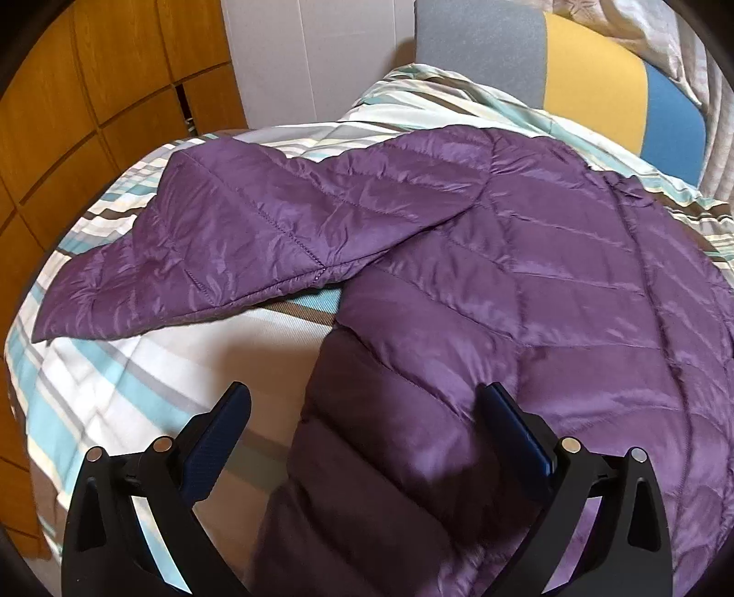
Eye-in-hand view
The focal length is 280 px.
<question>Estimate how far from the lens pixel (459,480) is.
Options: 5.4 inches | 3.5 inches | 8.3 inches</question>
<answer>3.5 inches</answer>
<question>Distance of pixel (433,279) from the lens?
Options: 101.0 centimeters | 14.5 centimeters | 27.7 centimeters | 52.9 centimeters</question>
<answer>14.5 centimeters</answer>
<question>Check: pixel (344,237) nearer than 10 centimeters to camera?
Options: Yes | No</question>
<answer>No</answer>
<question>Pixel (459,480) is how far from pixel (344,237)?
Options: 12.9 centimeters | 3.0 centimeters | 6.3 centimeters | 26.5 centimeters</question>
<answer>12.9 centimeters</answer>
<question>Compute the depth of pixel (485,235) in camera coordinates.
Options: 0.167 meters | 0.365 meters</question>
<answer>0.167 meters</answer>
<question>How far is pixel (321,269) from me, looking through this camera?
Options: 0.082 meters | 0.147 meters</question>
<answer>0.147 meters</answer>
